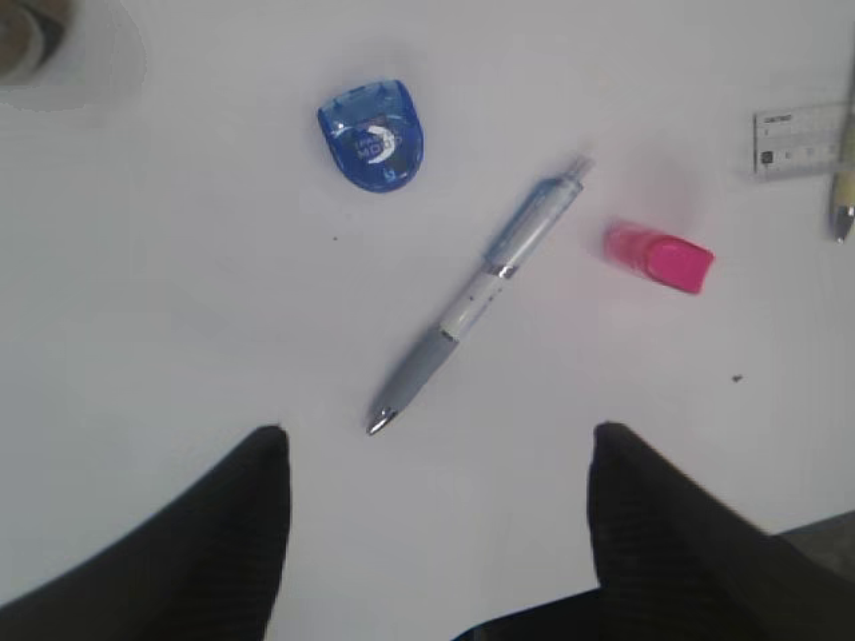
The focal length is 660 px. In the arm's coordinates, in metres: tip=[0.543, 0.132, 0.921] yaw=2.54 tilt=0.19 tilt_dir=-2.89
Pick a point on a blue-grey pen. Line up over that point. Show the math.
Blue-grey pen: at (474, 294)
Spot straight below the gripper: (388, 286)
Gap right in the picture ≈ 0.036 m
Gap up in the picture ≈ -0.003 m
Picture right, in the arm's axes = (cos(yaw), sin(yaw)) = (cos(2.54), sin(2.54)) = (-0.824, 0.566)
Picture up, in the arm's axes = (-sin(yaw), cos(yaw)) = (-0.566, -0.824)
Move = gap right · picture right + gap up · picture up = 0.036 · (-0.824, 0.566) + (-0.003) · (-0.566, -0.824) = (-0.028, 0.023) m
New position = tip + move = (0.543, 0.132) + (-0.028, 0.023) = (0.515, 0.155) m
Distance to move = √((-0.028)² + 0.023²) = 0.036 m
Lined up before the move (within 0.02 m)? 0.036 ≥ 0.02, so no
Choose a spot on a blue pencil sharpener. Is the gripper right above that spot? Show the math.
Blue pencil sharpener: at (374, 135)
Spot straight below the gripper: (388, 286)
Gap right in the picture ≈ -0.006 m
Gap up in the picture ≈ 0.061 m
Picture right, in the arm's axes = (cos(yaw), sin(yaw)) = (cos(2.54), sin(2.54)) = (-0.824, 0.566)
Picture up, in the arm's axes = (-sin(yaw), cos(yaw)) = (-0.566, -0.824)
Move = gap right · picture right + gap up · picture up = -0.006 · (-0.824, 0.566) + 0.061 · (-0.566, -0.824) = (-0.030, -0.054) m
New position = tip + move = (0.543, 0.132) + (-0.030, -0.054) = (0.513, 0.078) m
Distance to move = √((-0.030)² + (-0.054)²) = 0.062 m
Lined up (within 0.02 m)? 0.062 ≥ 0.02, so no
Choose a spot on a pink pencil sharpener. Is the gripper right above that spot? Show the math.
Pink pencil sharpener: at (659, 258)
Spot straight below the gripper: (388, 286)
Gap right in the picture ≈ 0.104 m
Gap up in the picture ≈ 0.017 m
Picture right, in the arm's axes = (cos(yaw), sin(yaw)) = (cos(2.54), sin(2.54)) = (-0.824, 0.566)
Picture up, in the arm's axes = (-sin(yaw), cos(yaw)) = (-0.566, -0.824)
Move = gap right · picture right + gap up · picture up = 0.104 · (-0.824, 0.566) + 0.017 · (-0.566, -0.824) = (-0.095, 0.045) m
New position = tip + move = (0.543, 0.132) + (-0.095, 0.045) = (0.448, 0.177) m
Distance to move = √((-0.095)² + 0.045²) = 0.105 m
Lined up (within 0.02 m)? 0.105 ≥ 0.02, so no
